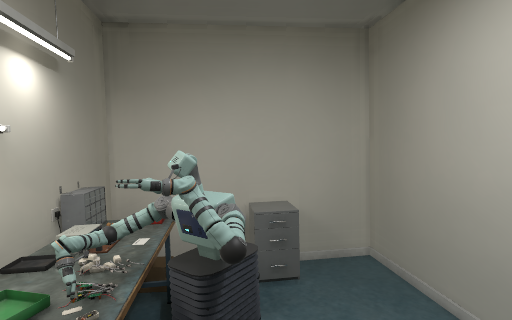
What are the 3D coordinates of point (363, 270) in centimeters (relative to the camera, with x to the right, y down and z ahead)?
(115.2, 118.4, 314.7)

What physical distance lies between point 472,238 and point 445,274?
454 mm

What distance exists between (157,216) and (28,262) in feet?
2.645

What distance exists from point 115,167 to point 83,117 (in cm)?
73.4

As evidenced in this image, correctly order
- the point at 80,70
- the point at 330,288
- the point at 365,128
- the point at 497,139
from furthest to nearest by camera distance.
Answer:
the point at 365,128, the point at 330,288, the point at 80,70, the point at 497,139

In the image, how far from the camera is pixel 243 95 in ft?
10.791

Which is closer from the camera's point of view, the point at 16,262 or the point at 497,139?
the point at 16,262

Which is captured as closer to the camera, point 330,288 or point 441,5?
point 441,5

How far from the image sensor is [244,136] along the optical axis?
3313mm

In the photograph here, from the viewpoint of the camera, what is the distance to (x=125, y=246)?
1856mm

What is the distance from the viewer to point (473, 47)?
206.5cm

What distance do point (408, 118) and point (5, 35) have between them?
121.43 inches

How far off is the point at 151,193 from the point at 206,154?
73.2 cm

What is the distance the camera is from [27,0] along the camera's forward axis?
1.846m

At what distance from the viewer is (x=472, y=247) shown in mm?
2130

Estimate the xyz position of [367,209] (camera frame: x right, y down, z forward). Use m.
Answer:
(1.349, 0.599, 3.553)

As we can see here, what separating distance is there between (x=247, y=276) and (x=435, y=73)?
2216mm

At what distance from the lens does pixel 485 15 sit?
196.6 cm

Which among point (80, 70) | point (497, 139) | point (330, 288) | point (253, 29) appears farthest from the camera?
point (253, 29)

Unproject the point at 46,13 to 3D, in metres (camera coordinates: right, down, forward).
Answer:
(-1.464, -1.024, 2.052)

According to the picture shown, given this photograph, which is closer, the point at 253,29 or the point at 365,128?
the point at 253,29

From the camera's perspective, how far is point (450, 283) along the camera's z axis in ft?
7.698

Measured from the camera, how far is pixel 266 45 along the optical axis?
329.6 cm
